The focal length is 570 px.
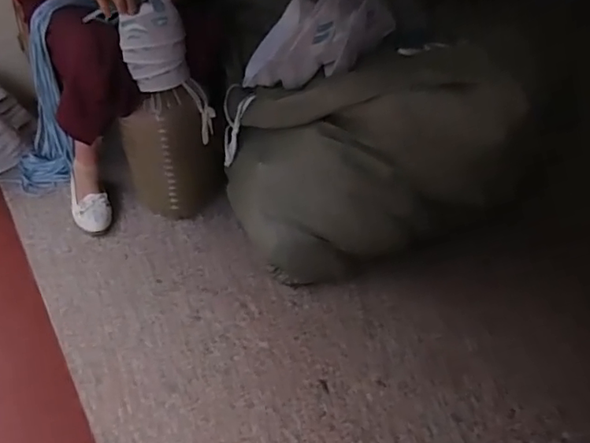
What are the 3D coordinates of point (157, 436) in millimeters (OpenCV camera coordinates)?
(-236, 369, 954)

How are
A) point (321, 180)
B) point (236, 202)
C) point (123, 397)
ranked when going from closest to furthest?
point (123, 397)
point (321, 180)
point (236, 202)

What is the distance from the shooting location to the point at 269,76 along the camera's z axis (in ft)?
3.839

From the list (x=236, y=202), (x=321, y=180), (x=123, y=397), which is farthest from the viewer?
(x=236, y=202)

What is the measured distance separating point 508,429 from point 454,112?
529 millimetres

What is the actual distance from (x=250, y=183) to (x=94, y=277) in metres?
0.403

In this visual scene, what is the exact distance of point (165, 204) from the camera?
4.419 ft

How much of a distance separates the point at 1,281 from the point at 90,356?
0.969 feet

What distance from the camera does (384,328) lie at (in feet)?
3.711

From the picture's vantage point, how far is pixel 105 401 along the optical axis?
99.9 centimetres

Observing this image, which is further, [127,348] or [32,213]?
[32,213]

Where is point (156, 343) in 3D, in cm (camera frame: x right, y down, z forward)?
(-27.4, 24.0, 109.6)

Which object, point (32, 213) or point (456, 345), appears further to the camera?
point (32, 213)

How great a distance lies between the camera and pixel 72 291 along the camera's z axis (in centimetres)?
118.1

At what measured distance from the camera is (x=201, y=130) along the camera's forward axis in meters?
1.235

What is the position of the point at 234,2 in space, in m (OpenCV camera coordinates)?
(-0.146, -0.517, 1.353)

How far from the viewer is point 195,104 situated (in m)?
1.212

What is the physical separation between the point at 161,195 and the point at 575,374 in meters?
0.925

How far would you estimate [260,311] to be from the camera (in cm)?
115.2

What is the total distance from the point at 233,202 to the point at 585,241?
2.783ft

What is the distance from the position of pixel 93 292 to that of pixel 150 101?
424 mm

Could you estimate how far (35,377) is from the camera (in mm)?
1017

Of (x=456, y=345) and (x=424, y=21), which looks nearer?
(x=456, y=345)
